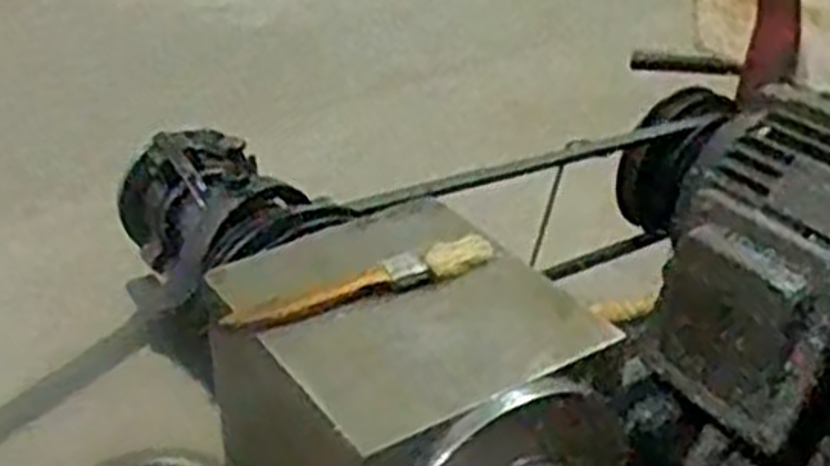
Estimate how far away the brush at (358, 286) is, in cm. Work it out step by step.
Opposite edges: (219, 324), (493, 247)
Actual size parallel to the image plane ≈ 15.1 cm
Apparent size = √((493 − 219)² + (324 − 247)²) = 285 px
Focal length ≈ 1080 px
Distance = focal length × actual size ÷ apparent size = 1080 × 15.1 ÷ 285 = 57.2 cm
